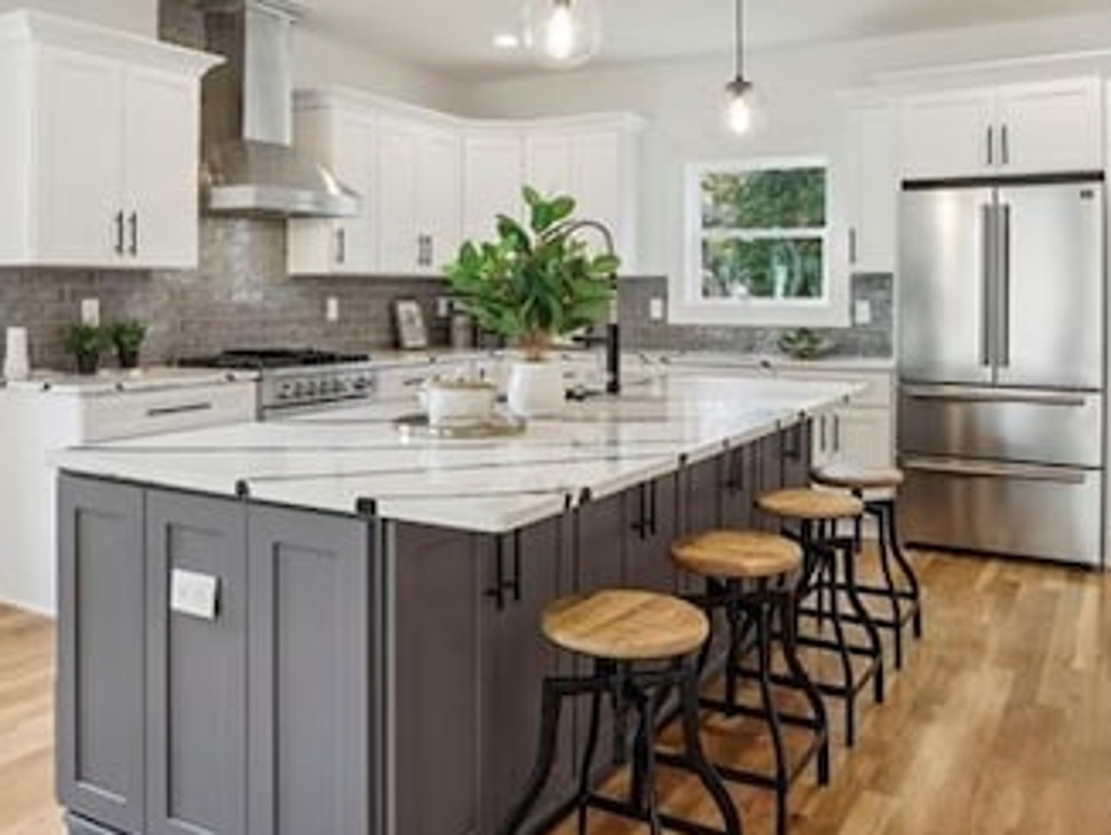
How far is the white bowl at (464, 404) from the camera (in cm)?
270.9
